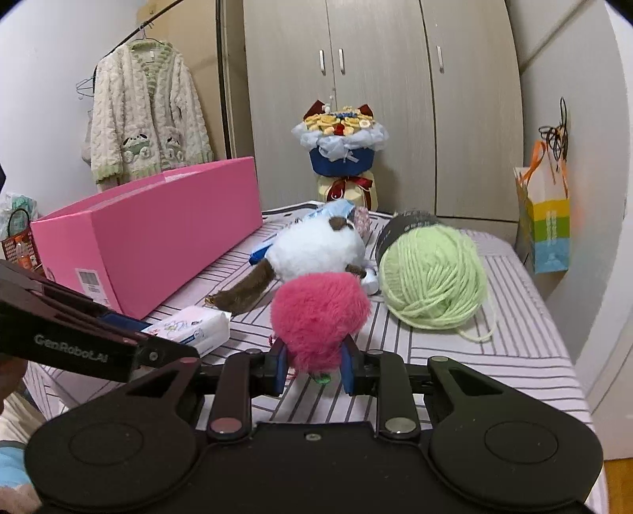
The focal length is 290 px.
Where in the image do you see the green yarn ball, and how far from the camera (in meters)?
[433, 278], 0.187 meters

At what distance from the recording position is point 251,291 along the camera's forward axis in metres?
0.24

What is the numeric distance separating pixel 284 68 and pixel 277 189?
1.669ft

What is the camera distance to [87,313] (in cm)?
15.6

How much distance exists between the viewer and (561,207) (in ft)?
1.57

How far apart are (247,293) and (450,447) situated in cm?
20.9

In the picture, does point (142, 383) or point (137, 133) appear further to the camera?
point (137, 133)

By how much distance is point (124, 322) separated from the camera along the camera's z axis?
0.18 meters

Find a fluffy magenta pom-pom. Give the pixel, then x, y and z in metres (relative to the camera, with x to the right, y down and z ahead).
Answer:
(320, 320), at (0.003, 0.021, 0.129)

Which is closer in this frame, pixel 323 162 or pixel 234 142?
pixel 323 162

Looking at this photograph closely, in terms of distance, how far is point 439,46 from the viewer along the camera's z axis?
0.74m

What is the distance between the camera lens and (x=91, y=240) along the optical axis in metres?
0.19

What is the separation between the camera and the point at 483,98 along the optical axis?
0.78 meters

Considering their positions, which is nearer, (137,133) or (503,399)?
(503,399)

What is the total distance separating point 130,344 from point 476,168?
112.5cm

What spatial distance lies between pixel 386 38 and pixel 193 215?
1.00 metres

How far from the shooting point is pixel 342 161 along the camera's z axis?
31.65 inches

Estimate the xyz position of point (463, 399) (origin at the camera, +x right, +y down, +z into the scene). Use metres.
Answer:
(0.038, 0.032, 0.062)

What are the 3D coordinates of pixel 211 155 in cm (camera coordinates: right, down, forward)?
(-46.1, -52.9, 119.5)
